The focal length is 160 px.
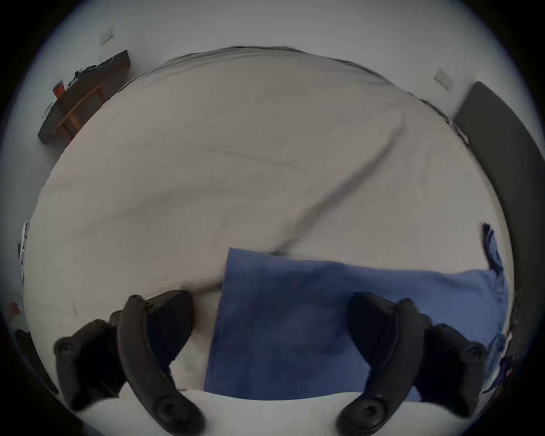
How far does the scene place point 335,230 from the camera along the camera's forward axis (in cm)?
11.8

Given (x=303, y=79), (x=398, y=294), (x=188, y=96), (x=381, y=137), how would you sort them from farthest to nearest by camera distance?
(x=303, y=79) → (x=188, y=96) → (x=381, y=137) → (x=398, y=294)

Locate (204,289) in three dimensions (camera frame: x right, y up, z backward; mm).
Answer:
(-45, -47, -94)

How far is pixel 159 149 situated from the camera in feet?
0.483

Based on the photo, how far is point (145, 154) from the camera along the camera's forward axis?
0.472ft

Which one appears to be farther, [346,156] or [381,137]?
[381,137]

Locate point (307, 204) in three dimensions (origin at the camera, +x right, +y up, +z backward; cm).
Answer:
(2.8, 1.1, -12.6)

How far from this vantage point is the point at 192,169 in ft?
0.442

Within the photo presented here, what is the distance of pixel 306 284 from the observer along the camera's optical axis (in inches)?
3.79

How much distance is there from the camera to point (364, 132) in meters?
0.182

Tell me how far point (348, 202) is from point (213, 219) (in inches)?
4.40

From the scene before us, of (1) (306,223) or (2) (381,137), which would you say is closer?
(1) (306,223)

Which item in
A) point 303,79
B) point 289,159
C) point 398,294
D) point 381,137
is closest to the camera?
point 398,294

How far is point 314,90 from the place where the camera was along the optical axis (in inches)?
9.17

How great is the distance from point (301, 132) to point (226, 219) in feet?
0.424

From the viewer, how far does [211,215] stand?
11.7 cm

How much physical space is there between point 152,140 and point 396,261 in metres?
0.300

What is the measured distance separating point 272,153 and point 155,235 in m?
0.126

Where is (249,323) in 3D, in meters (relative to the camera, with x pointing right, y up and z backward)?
(-0.014, -0.064, -0.084)

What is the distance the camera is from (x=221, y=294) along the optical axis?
0.305ft

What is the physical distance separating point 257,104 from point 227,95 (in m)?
0.063

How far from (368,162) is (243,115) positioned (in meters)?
0.161

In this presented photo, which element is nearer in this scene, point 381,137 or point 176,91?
point 381,137
